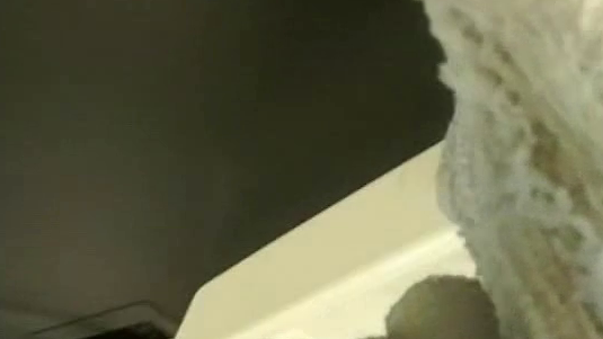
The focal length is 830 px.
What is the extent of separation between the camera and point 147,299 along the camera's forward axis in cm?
64.1

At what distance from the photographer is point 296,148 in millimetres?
465

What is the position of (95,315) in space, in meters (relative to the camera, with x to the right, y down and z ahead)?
(-0.161, 0.117, 0.680)

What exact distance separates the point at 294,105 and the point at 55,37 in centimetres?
12.0

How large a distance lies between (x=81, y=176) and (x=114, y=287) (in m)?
0.14

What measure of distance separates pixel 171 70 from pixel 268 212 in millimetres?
122

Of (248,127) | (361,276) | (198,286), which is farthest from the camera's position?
(198,286)

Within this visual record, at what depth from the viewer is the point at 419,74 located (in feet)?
1.31

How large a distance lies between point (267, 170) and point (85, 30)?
12.4cm

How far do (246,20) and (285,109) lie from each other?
6.0 cm

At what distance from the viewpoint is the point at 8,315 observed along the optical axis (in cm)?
71.1

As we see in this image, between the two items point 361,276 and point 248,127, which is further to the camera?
point 248,127

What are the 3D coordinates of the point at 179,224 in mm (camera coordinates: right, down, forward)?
(-77, 36, 553)

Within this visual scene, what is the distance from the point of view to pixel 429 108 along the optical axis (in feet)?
1.37

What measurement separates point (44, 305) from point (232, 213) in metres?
0.23

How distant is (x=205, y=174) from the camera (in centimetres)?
50.2

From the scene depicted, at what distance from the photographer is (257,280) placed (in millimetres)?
483

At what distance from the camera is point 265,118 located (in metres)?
0.45

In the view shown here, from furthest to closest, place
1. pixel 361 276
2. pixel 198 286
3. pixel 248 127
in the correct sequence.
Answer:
pixel 198 286 → pixel 248 127 → pixel 361 276

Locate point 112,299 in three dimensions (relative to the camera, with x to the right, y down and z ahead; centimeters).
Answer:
(-14.2, 9.9, 65.2)

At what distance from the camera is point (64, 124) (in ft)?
1.61

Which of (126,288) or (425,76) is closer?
(425,76)

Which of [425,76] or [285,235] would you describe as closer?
[425,76]
